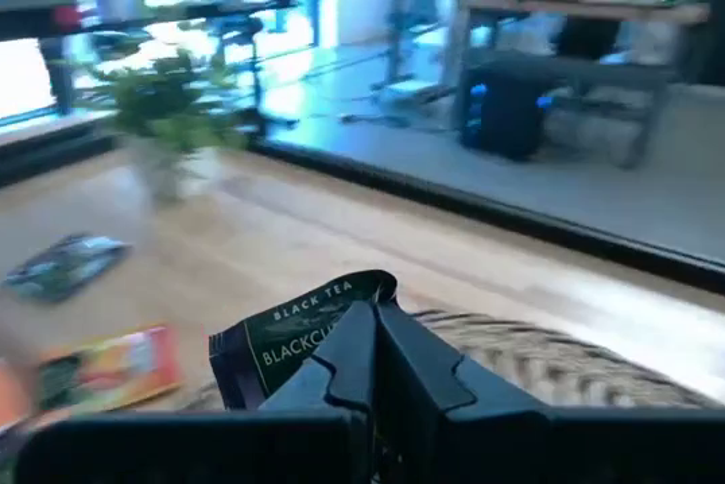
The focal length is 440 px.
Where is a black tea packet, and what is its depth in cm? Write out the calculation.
Location: (53, 275)
Endpoints: (22, 295), (112, 239)
Apparent size = sqrt((112 - 22)^2 + (295 - 239)^2) = 106 px
Actual size ≈ 8.2 cm
Depth = focal length * actual size / apparent size = 440 * 8.2 / 106 = 34.0 cm
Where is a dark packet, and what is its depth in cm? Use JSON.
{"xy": [259, 349], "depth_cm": 11.6}
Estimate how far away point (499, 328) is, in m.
0.30
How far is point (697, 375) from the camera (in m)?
0.28
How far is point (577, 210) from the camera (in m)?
2.25
